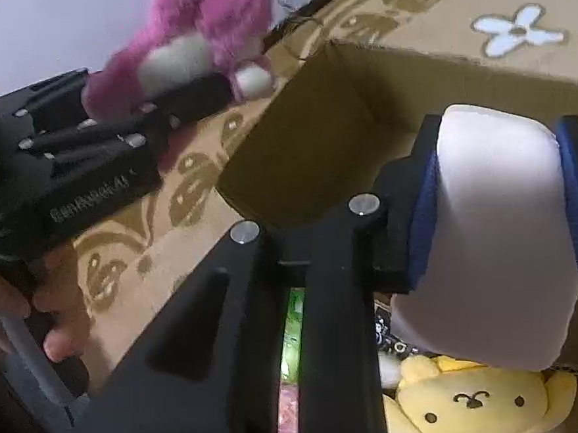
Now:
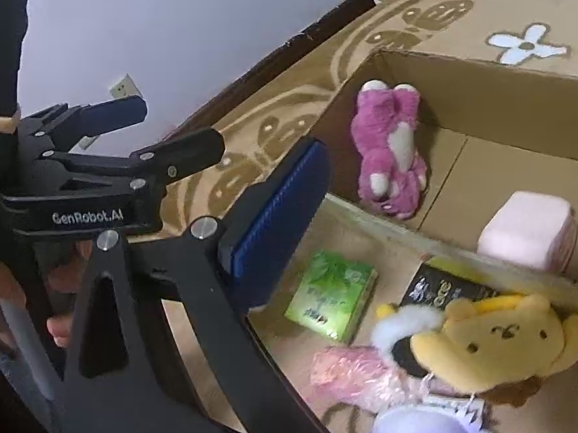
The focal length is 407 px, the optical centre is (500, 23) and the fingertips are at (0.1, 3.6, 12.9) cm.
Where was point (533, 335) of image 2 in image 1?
[507, 402]
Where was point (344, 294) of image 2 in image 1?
[297, 329]
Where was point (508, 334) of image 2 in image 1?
[474, 402]
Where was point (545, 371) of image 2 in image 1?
out of view
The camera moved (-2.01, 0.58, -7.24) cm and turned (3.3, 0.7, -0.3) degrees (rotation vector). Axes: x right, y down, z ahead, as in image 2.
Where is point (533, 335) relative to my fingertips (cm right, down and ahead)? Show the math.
In image 1: (507, 402)
Lens distortion: too large to triangulate
Estimated depth ≈ 20.1 cm
Right of the camera ≈ 2.1 cm
Down from the camera ≈ 19.8 cm
From the fingertips = (right, down, depth) - fingertips = (2.1, 19.8, 20.1) - (0.1, 3.6, 12.9) = (2.0, 16.2, 7.2) cm
Would closing now pinch that exact spot? no
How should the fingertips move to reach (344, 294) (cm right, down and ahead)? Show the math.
In image 1: (297, 329)
Lens distortion: too large to triangulate
Estimated depth ≈ 24.8 cm
Right of the camera ≈ -12.2 cm
Down from the camera ≈ 21.1 cm
From the fingertips = (right, down, depth) - fingertips = (-12.2, 21.1, 24.8) - (0.1, 3.6, 12.9) = (-12.3, 17.5, 11.9) cm
Would closing now pinch that exact spot? no
